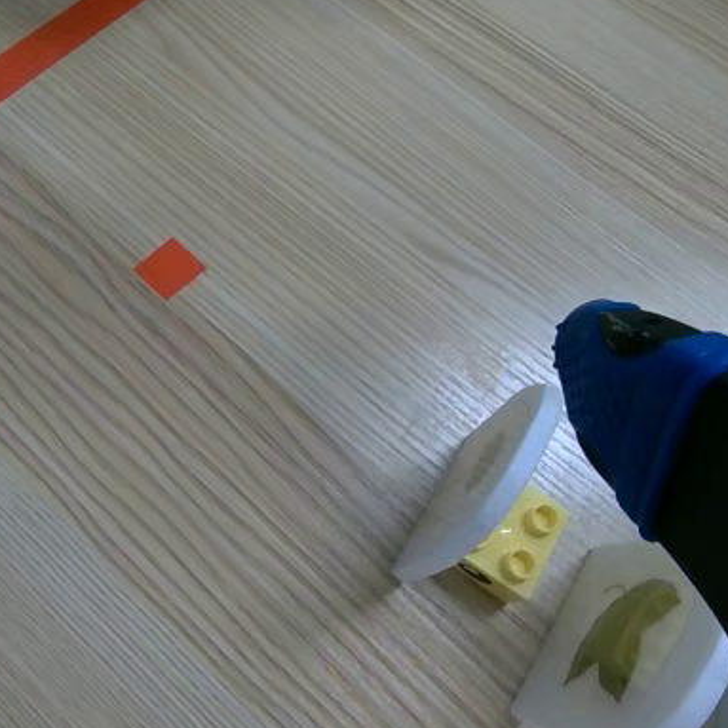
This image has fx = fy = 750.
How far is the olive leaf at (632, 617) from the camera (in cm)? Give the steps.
Real span ~ 2.9 cm
Edge pixels: (599, 674), (655, 579)
Span in pixels = sqrt((655 - 599)**2 + (674 - 579)**2) = 110 px
Depth = focal length * real span / span in pixels = 750 * 2.9 / 110 = 19.8 cm
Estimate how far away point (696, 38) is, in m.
0.349
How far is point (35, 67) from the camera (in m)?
0.314
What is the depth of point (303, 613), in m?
0.237
